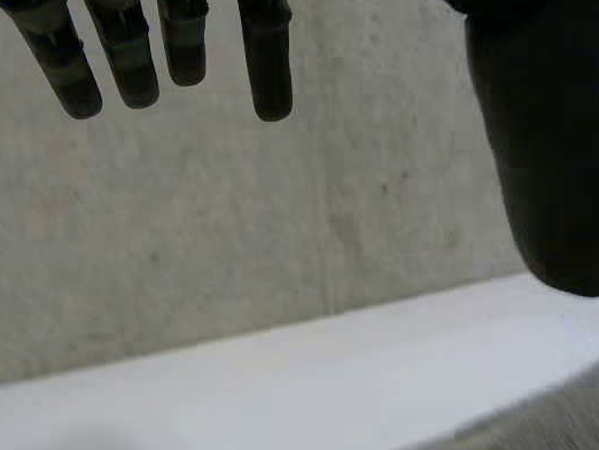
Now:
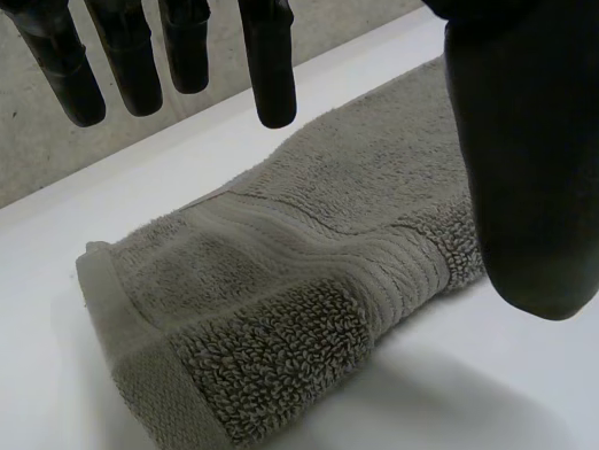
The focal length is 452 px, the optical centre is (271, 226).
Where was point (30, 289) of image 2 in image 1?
out of view
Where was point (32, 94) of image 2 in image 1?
[5, 210]
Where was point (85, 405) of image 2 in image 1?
out of view
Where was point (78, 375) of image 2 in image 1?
out of view
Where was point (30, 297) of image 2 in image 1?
out of view
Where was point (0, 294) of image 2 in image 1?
out of view
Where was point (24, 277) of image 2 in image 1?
out of view
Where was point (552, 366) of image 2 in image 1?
out of view
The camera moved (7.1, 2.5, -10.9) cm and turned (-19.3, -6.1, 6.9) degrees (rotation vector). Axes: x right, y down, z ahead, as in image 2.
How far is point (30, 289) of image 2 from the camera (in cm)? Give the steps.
Match in image 1: out of view, so can't triangulate
Depth ≈ 29.5 cm
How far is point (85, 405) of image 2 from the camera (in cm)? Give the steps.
Match in image 1: out of view, so can't triangulate
Depth ≈ 18.0 cm
